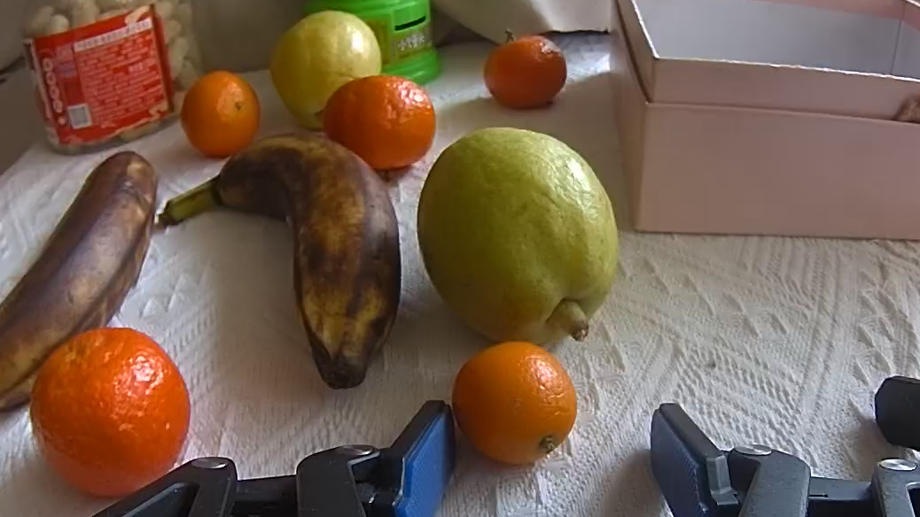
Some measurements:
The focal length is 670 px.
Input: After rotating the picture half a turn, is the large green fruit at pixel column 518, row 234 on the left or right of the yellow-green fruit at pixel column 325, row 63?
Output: left
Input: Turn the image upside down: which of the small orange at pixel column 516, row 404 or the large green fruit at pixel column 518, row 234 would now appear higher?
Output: the small orange
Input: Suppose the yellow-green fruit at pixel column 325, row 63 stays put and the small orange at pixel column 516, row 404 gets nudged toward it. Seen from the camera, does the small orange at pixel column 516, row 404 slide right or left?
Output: left
